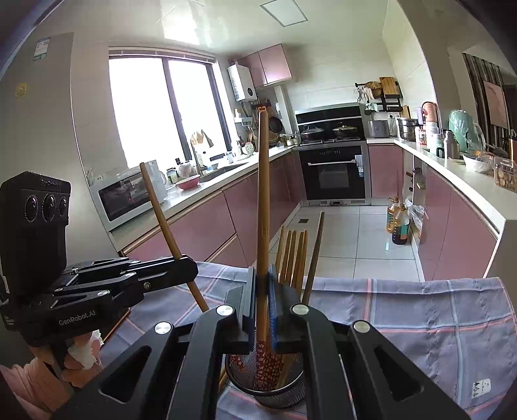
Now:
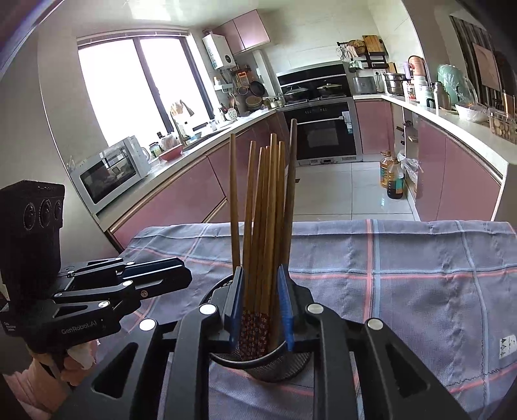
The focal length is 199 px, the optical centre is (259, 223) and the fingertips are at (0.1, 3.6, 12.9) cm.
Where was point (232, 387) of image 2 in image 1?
[242, 410]
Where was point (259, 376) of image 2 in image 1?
[266, 403]
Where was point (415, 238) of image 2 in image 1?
[407, 297]
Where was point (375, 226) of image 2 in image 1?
[375, 286]
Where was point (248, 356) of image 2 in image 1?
[259, 388]
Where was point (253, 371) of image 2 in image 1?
[261, 399]
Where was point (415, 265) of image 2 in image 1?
[403, 321]
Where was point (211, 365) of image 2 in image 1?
[225, 390]
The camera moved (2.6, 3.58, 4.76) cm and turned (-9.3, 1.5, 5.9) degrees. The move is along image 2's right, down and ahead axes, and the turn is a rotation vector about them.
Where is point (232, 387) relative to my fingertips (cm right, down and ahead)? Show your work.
Match in image 1: (242, 410)
Lens distortion: too large to triangulate
Estimated depth ≈ 16.4 cm
Right of the camera ≈ -3.1 cm
Down from the camera ≈ 18.2 cm
Offset = (right, down, depth) − fingertips = (-3.1, 18.2, 16.4) − (0.1, 3.6, 12.9) = (-3.2, 14.6, 3.5) cm
Between the fingers? no
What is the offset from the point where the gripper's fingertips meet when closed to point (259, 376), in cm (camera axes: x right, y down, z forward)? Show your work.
Match in image 1: (266, 403)
Lens distortion: too large to triangulate
Estimated depth ≈ 15.8 cm
Right of the camera ≈ 0.0 cm
Down from the camera ≈ 15.5 cm
Offset = (right, down, depth) − fingertips = (0.0, 15.5, 15.8) − (0.1, 3.6, 12.9) = (-0.1, 11.9, 2.9) cm
Between the fingers? no
